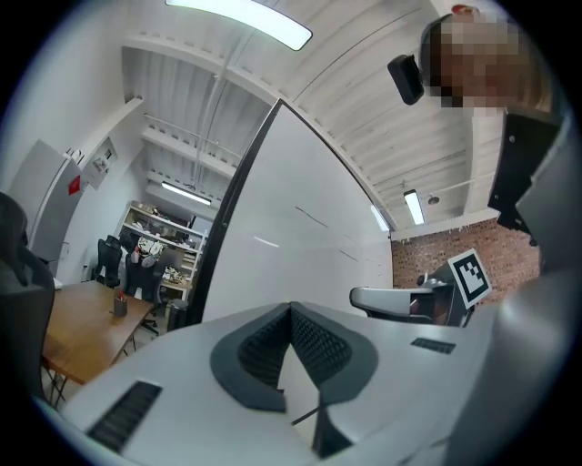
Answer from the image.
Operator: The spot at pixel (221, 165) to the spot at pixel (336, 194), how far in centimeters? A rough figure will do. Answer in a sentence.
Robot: The estimated distance from the spot at pixel (336, 194) to the spot at pixel (221, 165) is 255 cm.
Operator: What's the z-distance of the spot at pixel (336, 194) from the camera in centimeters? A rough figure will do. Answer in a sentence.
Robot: The spot at pixel (336, 194) appears at a camera distance of 47 cm.
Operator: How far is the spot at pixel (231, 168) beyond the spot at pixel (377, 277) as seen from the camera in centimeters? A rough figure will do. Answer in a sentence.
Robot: The depth of the spot at pixel (231, 168) exceeds that of the spot at pixel (377, 277) by 171 cm.
